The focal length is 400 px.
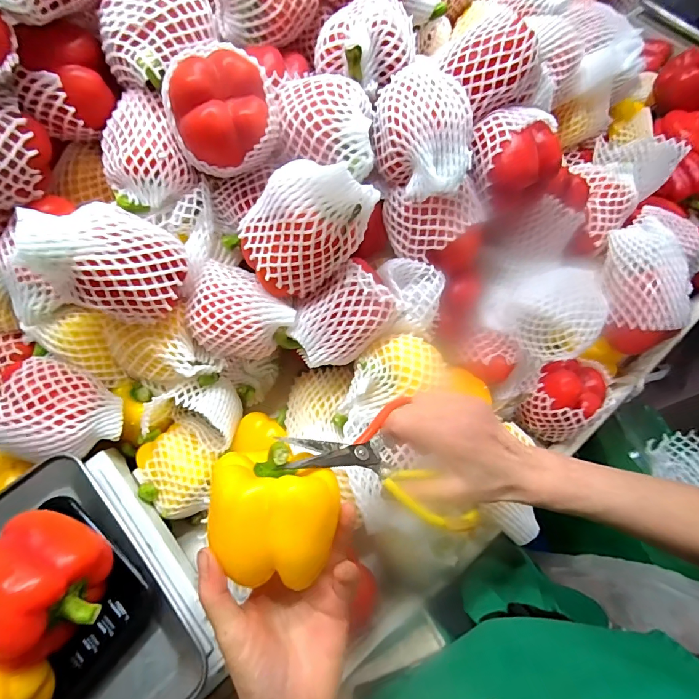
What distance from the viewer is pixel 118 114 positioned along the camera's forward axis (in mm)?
368

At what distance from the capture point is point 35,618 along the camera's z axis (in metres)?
0.265

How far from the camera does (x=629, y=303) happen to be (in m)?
0.442

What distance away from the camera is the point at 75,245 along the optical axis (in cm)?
31.1

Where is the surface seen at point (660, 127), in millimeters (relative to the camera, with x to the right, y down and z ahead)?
(540, -385, 695)

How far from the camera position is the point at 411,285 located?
41.5 centimetres

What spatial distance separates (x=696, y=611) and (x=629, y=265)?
49.1 cm

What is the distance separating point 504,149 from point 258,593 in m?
0.431

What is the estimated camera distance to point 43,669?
28.6 centimetres

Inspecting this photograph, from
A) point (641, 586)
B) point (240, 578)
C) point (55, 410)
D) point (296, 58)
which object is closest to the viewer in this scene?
point (240, 578)

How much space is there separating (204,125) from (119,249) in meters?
0.122

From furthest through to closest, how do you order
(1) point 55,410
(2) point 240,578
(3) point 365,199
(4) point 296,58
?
(4) point 296,58
(1) point 55,410
(3) point 365,199
(2) point 240,578

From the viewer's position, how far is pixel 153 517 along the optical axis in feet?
1.326

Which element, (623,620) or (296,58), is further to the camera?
(623,620)

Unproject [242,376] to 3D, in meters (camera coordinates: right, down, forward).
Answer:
(-0.128, 0.033, 0.481)

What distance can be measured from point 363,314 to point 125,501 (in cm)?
29.8

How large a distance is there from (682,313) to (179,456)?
22.15 inches

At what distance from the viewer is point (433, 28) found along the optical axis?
1.639ft

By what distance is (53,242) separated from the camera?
302 millimetres

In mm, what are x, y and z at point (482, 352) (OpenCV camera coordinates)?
(157, 3, 471)

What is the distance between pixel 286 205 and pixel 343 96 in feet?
0.377

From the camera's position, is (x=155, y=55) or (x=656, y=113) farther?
(x=656, y=113)

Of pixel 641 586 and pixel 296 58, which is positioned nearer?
pixel 296 58
